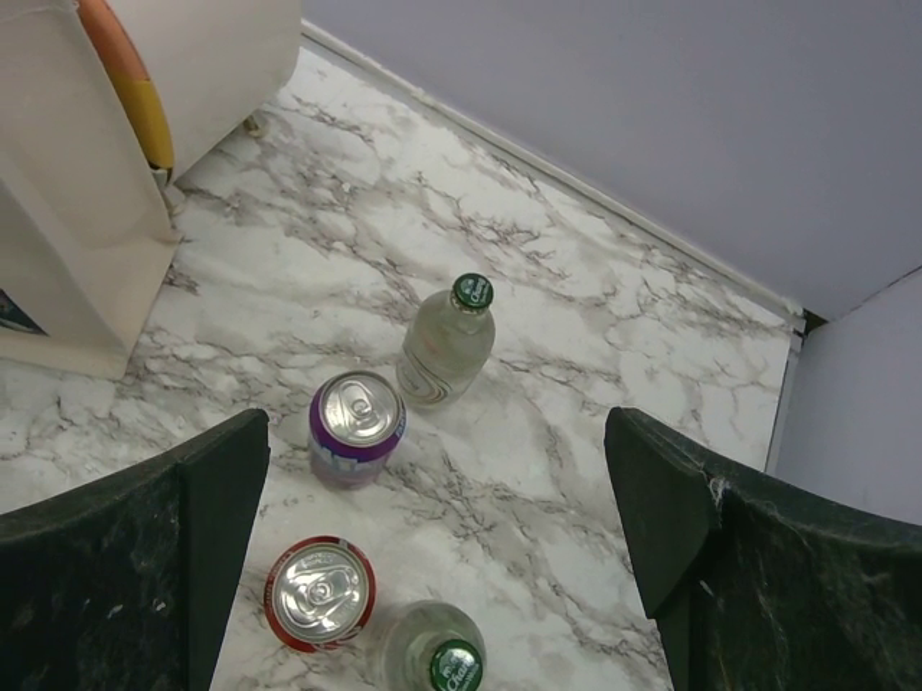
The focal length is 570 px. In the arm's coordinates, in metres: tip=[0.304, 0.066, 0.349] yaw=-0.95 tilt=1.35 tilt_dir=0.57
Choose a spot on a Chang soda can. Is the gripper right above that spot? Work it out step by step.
Chang soda can: pixel (319, 598)
Spot straight below the gripper: (349, 561)
Gap right in the image ≈ -0.022 m
Gap up in the image ≈ -0.033 m
Image right, in the arm's axes = (cos(yaw), sin(yaw)) = (cos(-0.95), sin(-0.95)) = (0.582, -0.813)
Image up, in the arm's axes = (-sin(yaw), cos(yaw)) = (0.813, 0.582)
Move = gap right * image right + gap up * image up = -0.022 * (0.582, -0.813) + (-0.033) * (0.813, 0.582) = (-0.040, -0.001) m
Target = tip + move = (0.304, 0.066) + (-0.040, -0.001) = (0.264, 0.065) m
Length of the move = sqrt((-0.040)^2 + (-0.001)^2) = 0.040 m
Lined up (within 0.02 m)? 0.040 >= 0.02, so no
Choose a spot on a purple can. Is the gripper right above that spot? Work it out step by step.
Purple can: pixel (356, 409)
Spot straight below the gripper: (349, 561)
Gap right in the image ≈ -0.010 m
Gap up in the image ≈ 0.082 m
Image right, in the arm's axes = (cos(yaw), sin(yaw)) = (cos(-0.95), sin(-0.95)) = (0.582, -0.813)
Image up, in the arm's axes = (-sin(yaw), cos(yaw)) = (0.813, 0.582)
Move = gap right * image right + gap up * image up = -0.010 * (0.582, -0.813) + 0.082 * (0.813, 0.582) = (0.061, 0.056) m
Target = tip + move = (0.304, 0.066) + (0.061, 0.056) = (0.365, 0.122) m
Length of the move = sqrt(0.061^2 + 0.056^2) = 0.083 m
Lined up (within 0.02 m)? 0.083 >= 0.02, so no
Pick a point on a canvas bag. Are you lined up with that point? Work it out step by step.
Canvas bag: pixel (88, 238)
Spot straight below the gripper: (349, 561)
Gap right in the image ≈ -0.199 m
Gap up in the image ≈ 0.190 m
Image right, in the arm's axes = (cos(yaw), sin(yaw)) = (cos(-0.95), sin(-0.95)) = (0.582, -0.813)
Image up, in the arm's axes = (-sin(yaw), cos(yaw)) = (0.813, 0.582)
Move = gap right * image right + gap up * image up = -0.199 * (0.582, -0.813) + 0.190 * (0.813, 0.582) = (0.039, 0.272) m
Target = tip + move = (0.304, 0.066) + (0.039, 0.272) = (0.343, 0.338) m
Length of the move = sqrt(0.039^2 + 0.272^2) = 0.275 m
Lined up (within 0.02 m)? 0.275 >= 0.02, so no
